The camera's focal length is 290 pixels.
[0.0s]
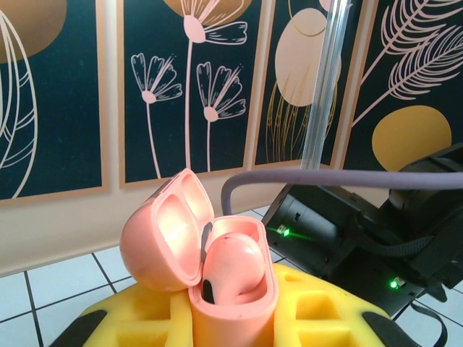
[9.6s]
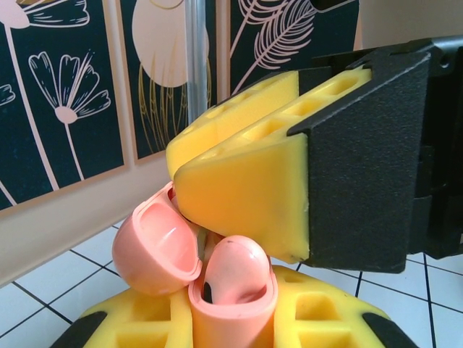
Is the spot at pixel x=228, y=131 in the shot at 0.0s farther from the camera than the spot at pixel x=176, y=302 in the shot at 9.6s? Yes.
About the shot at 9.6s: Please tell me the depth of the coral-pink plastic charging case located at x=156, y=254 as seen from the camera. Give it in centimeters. 6.0
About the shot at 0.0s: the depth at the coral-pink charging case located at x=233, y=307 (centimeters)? 6.1
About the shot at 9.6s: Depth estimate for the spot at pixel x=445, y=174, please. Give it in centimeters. 8.5
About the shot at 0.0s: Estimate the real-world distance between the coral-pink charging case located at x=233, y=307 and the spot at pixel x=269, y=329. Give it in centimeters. 1.0
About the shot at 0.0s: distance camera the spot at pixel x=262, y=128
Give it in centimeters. 75.3
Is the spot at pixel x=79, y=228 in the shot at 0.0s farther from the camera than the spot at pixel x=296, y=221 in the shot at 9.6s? Yes.
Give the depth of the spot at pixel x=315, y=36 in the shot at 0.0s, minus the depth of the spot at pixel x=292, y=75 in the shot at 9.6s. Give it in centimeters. 66.5
